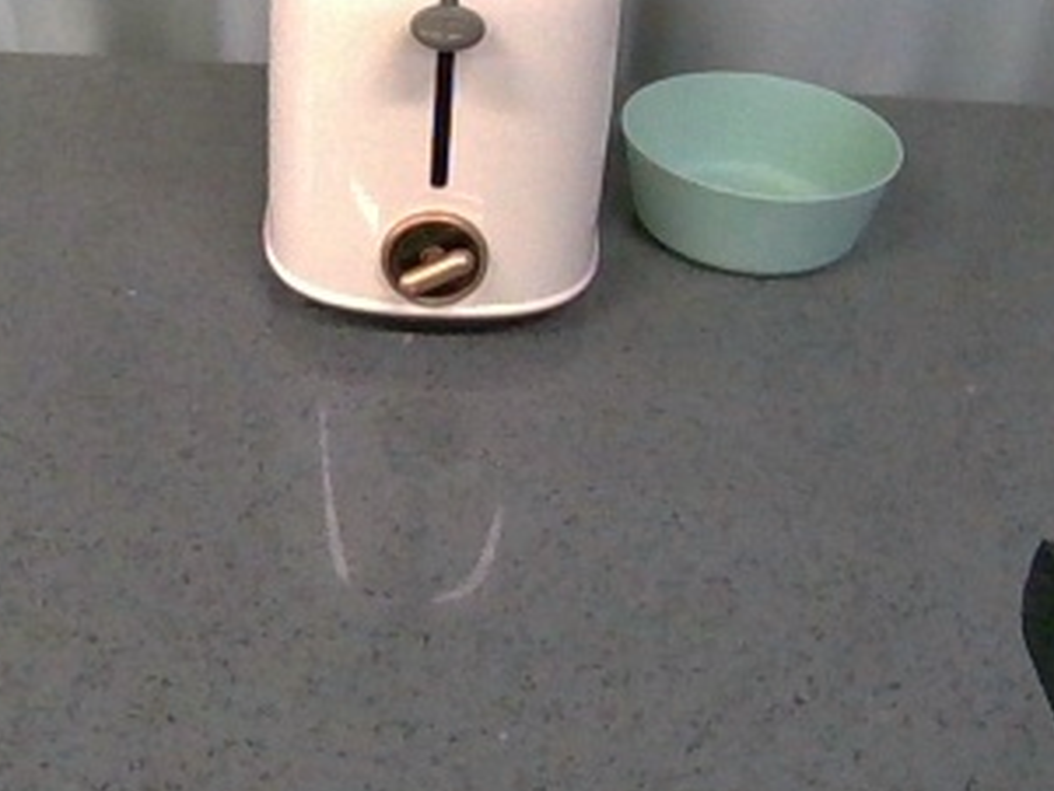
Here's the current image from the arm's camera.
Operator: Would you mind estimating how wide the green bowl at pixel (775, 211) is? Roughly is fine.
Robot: Approximately 4 inches
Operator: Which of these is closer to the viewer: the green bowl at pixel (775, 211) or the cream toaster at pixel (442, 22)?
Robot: The cream toaster
